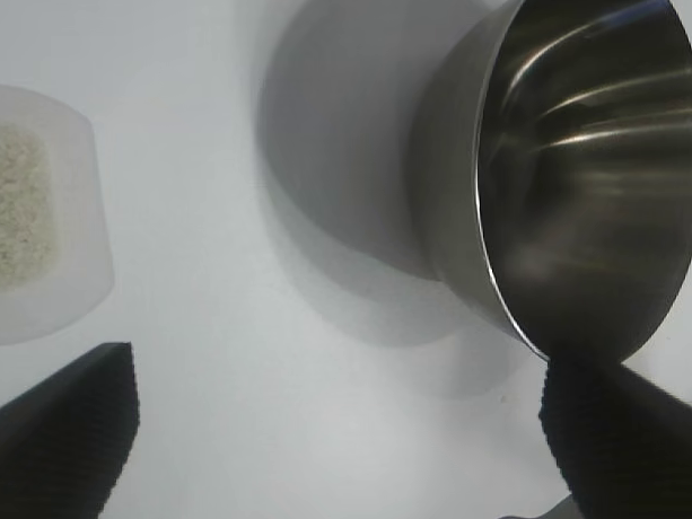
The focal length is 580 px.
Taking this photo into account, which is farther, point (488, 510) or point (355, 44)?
point (488, 510)

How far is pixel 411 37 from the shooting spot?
318 millimetres

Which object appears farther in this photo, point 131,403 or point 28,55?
point 28,55

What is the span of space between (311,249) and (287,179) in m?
0.04

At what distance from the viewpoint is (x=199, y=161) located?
0.889 feet

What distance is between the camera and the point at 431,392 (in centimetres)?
37.5

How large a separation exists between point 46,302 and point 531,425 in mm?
333

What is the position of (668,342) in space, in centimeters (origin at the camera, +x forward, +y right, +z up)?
(50.8, 27.8, -7.1)

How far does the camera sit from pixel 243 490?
31.0cm

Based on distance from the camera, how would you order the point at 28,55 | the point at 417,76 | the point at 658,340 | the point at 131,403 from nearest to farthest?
1. the point at 131,403
2. the point at 28,55
3. the point at 417,76
4. the point at 658,340

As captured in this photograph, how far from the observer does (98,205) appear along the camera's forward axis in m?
0.25

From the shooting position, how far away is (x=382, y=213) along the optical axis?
325 millimetres

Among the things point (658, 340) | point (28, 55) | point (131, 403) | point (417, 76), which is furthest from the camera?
point (658, 340)

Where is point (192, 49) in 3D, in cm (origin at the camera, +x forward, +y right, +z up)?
(26.3, -7.0, 9.5)

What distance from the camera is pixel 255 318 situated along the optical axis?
301mm

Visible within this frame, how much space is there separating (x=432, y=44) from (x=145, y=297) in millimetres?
206

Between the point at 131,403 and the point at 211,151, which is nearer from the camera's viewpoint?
the point at 131,403

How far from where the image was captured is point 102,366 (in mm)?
107

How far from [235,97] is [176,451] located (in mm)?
173

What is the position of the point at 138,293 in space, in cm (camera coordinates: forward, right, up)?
(26.7, -9.5, -1.6)

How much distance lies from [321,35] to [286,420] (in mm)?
202

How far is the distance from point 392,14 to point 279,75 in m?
0.07

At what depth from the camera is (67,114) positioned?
235 mm
